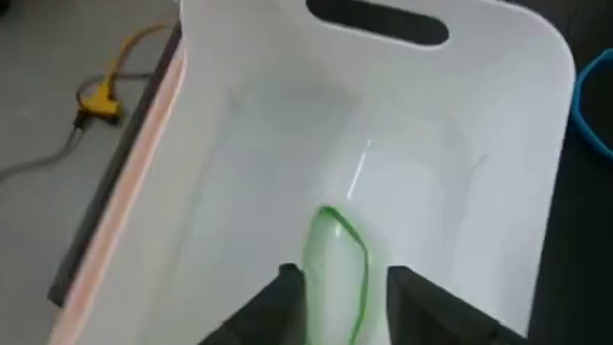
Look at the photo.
Taking depth into account, what's the distance between point 455,43 and point 306,269?
Options: 5 cm | 17 cm | 11 cm | 8 cm
11 cm
Taking depth into account, what's the distance between point 207,163 and point 146,215?
4 cm.
Taking depth into account, what's the distance between point 30,139 and point 541,328?
Options: 61 cm | 28 cm | 129 cm | 275 cm
129 cm
is point 146,215 nearer to camera compared to point 207,163
Options: No | Yes
Yes
How far into the scene is point 306,269, counting from the camera?
Options: 11 cm | 21 cm
21 cm
Looking at this photo, is point 455,43 or point 30,139 farther from where the picture was taken?
Options: point 455,43 | point 30,139
point 30,139
distance camera point 541,328
Options: 20 cm | 9 cm | 13 cm
20 cm
